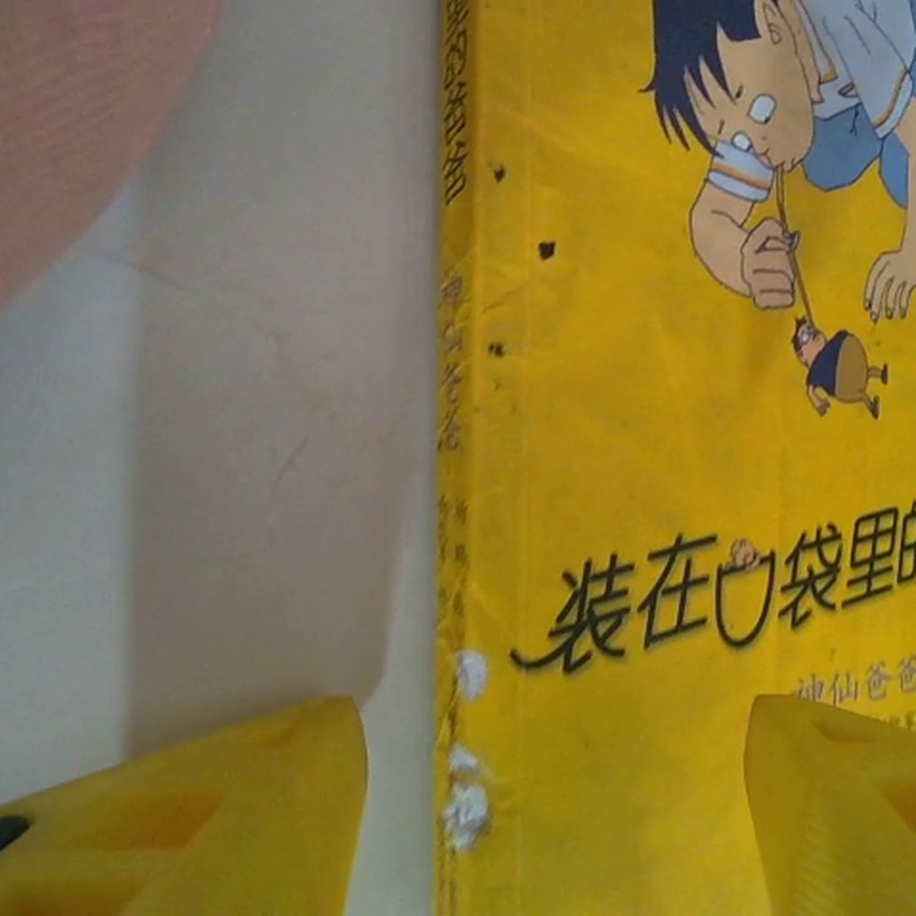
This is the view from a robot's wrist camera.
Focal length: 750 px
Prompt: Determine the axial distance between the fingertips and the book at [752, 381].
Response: 43 mm

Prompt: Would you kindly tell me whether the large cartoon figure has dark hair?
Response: Yes, the large cartoon figure has dark hair.

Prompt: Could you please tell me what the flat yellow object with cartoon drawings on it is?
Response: It is a book with a worn cover.

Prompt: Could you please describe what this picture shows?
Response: A worn yellow book with Chinese writing and cartoon figures on its cover lies on a pale surface, with two yellow gripper fingers at the bottom and a blurry, skin-toned shape in the upper left corner.

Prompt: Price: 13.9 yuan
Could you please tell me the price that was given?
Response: The price given is 13.9 yuan.

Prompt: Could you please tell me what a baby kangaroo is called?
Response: A joey.

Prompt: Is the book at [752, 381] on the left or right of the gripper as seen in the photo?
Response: Right

